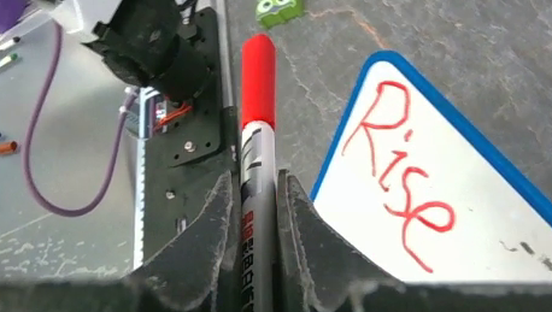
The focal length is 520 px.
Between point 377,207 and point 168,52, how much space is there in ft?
0.925

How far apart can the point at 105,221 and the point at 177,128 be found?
130 millimetres

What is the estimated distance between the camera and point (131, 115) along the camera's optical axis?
0.622 meters

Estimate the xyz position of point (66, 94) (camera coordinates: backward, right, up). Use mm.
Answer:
(-708, -288, 85)

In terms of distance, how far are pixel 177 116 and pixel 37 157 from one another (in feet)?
0.798

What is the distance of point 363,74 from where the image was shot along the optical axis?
0.300 m

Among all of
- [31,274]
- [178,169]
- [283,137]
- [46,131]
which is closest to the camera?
[283,137]

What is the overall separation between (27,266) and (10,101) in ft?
0.954

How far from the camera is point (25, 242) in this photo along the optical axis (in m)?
0.628

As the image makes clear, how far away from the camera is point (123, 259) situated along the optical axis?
0.538m

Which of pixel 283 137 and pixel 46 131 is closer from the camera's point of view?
pixel 283 137

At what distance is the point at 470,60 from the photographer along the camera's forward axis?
434 mm

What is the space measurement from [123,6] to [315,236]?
40.7 centimetres

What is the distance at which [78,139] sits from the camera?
65.8 centimetres

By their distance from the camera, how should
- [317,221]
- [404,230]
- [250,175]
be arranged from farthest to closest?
[404,230], [250,175], [317,221]

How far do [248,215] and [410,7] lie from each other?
0.425 m

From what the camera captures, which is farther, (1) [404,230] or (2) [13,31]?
(2) [13,31]

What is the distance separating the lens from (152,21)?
18.20 inches

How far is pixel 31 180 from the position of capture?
0.669 meters

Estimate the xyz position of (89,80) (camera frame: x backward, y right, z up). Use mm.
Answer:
(-696, -252, 103)

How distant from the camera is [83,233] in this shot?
0.583 metres

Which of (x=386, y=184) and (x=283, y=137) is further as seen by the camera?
(x=283, y=137)

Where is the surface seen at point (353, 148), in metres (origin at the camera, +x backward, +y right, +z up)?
(-0.321, 0.048, 0.005)
